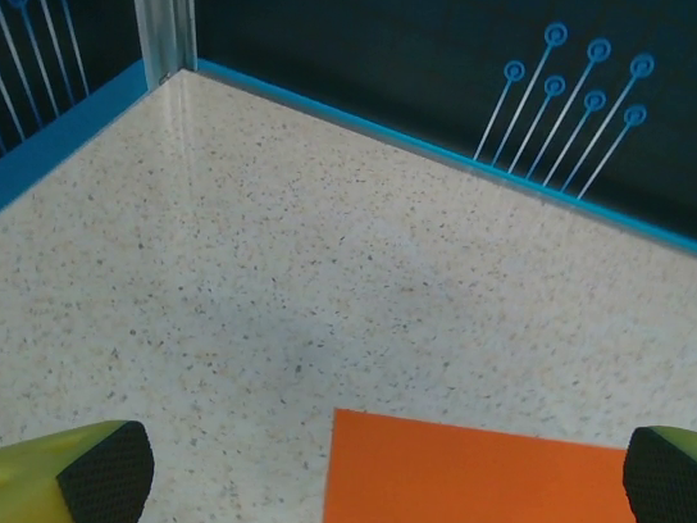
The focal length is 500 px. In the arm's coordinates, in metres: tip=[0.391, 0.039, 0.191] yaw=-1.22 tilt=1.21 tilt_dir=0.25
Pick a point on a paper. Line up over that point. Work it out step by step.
Paper: pixel (483, 503)
Where the gripper would land: below the picture
Gap right in the picture ≈ 0.099 m
Gap up in the picture ≈ 0.048 m
Picture right, in the arm's axes = (cos(yaw), sin(yaw)) = (cos(-1.22), sin(-1.22)) = (0.344, -0.939)
Picture up, in the arm's axes = (-sin(yaw), cos(yaw)) = (0.939, 0.344)
Move = gap right * picture right + gap up * picture up = 0.099 * (0.344, -0.939) + 0.048 * (0.939, 0.344) = (0.079, -0.076) m
New position = tip + move = (0.391, 0.039) + (0.079, -0.076) = (0.470, -0.037) m
Length of the move = sqrt(0.079^2 + (-0.076)^2) = 0.110 m
Lined up already (within 0.02 m)? 0.110 >= 0.02, so no
